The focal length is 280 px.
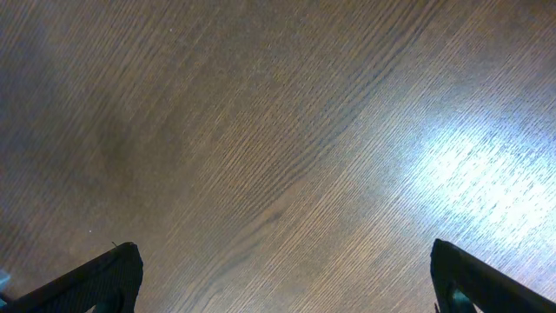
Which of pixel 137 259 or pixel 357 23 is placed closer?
pixel 137 259

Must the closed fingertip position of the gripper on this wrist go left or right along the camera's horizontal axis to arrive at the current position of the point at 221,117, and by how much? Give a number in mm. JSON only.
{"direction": "left", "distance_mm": 46}

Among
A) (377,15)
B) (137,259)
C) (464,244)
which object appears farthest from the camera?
(464,244)

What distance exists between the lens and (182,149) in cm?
25.1

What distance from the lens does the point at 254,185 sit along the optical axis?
0.835 ft

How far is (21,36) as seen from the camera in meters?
0.239

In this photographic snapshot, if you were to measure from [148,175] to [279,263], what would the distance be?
0.146 meters

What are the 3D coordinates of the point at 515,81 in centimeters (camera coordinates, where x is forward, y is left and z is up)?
(23.9, -20.5, 6.3)

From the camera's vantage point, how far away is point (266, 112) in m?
0.245

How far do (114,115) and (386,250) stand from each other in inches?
10.86

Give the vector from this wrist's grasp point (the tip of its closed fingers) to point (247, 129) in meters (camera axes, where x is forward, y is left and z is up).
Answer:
(0.153, 0.025, 0.057)

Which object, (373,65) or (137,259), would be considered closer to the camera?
(137,259)

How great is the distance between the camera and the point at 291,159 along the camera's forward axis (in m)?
0.251

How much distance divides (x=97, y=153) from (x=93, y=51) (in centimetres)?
8.8

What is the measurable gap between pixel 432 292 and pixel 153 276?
268 mm

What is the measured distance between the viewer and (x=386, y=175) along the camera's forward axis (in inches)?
9.91

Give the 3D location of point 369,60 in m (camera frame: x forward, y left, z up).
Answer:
(0.238, -0.080, 0.080)

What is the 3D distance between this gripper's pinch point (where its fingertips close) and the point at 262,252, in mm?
178

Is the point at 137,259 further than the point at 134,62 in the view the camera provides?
No

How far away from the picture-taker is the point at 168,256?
0.266 m

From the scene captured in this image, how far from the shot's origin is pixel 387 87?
0.241m

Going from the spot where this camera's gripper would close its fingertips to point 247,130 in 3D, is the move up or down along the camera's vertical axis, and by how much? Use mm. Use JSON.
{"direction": "up", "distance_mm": 56}

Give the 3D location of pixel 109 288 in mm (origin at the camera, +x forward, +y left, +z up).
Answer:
(79, 47, -37)

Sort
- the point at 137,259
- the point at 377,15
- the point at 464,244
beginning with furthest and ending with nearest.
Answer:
the point at 464,244, the point at 377,15, the point at 137,259

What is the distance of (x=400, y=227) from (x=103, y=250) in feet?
0.919

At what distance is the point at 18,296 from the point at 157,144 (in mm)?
208

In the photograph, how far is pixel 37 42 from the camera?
239mm
